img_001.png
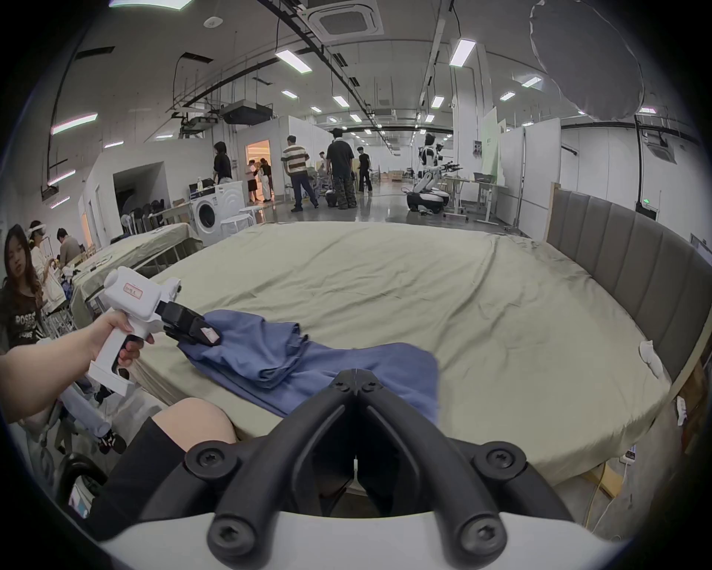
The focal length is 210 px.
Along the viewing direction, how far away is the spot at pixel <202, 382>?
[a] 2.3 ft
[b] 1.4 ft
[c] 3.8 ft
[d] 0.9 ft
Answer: d
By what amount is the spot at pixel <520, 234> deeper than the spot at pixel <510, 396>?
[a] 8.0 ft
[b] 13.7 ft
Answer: a
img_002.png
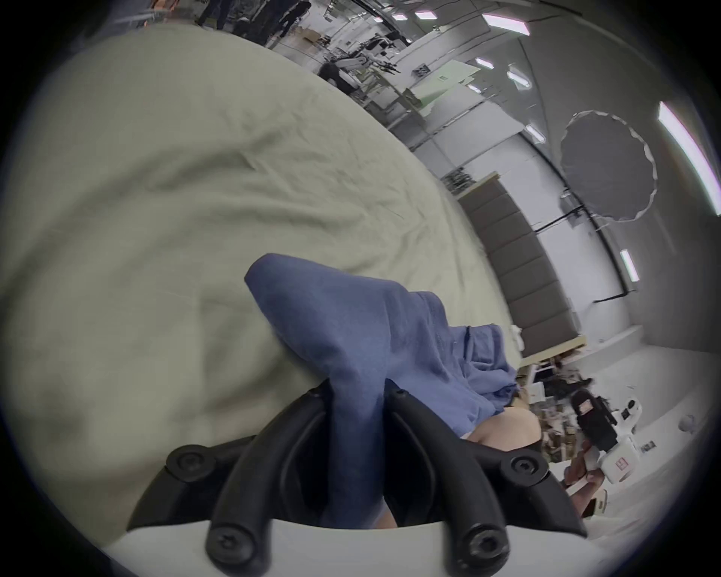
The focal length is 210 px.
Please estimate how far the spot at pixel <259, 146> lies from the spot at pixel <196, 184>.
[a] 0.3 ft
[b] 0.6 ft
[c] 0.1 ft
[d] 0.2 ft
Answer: a
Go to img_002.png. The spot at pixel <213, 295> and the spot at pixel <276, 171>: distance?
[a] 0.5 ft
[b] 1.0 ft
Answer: a
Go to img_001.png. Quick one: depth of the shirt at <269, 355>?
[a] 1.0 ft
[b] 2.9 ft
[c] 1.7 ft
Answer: a
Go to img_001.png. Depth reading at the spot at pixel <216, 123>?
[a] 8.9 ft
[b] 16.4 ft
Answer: b
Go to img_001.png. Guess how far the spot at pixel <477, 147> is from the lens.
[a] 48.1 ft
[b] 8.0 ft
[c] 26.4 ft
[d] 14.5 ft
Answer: d
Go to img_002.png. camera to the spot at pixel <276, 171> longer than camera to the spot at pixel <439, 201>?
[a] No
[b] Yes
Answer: a
